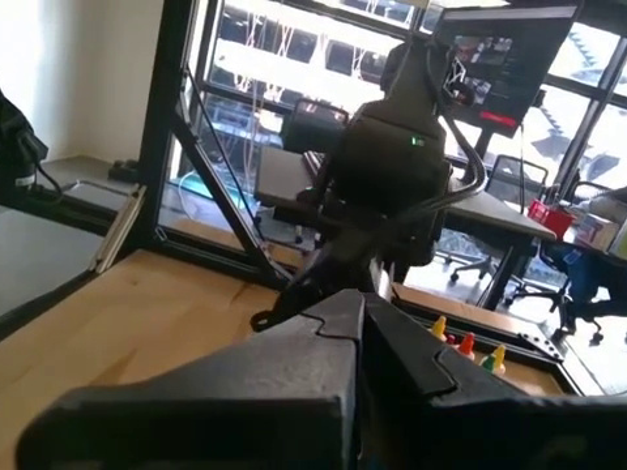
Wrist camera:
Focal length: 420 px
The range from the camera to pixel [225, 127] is eleven feet.
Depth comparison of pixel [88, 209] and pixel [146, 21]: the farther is pixel [146, 21].
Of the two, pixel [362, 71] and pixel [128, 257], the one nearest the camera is pixel [128, 257].
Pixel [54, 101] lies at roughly eleven feet from the camera.
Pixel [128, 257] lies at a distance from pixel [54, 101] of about eleven feet.
